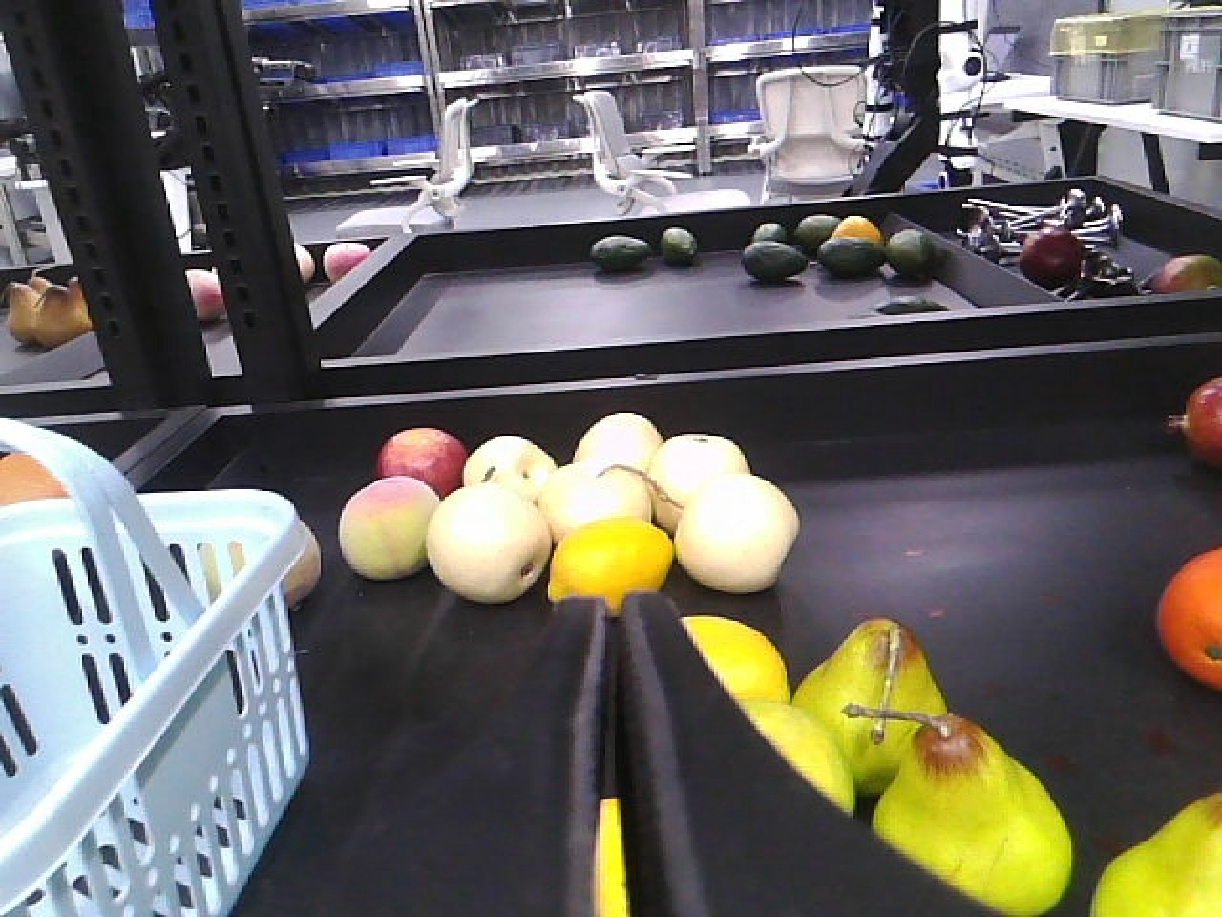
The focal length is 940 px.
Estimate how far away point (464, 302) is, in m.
1.445
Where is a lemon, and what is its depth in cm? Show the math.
Pixel: (617, 554)
Edge pixels: (555, 552), (668, 573)
Span in the image = √((668 - 555)² + (573 - 552)²) = 115 px
Actual span ≈ 7.7 cm
Distance = focal length · actual span / span in the image = 940 · 7.7 / 115 = 62.9 cm
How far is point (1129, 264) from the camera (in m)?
1.315
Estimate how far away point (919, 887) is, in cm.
6.2
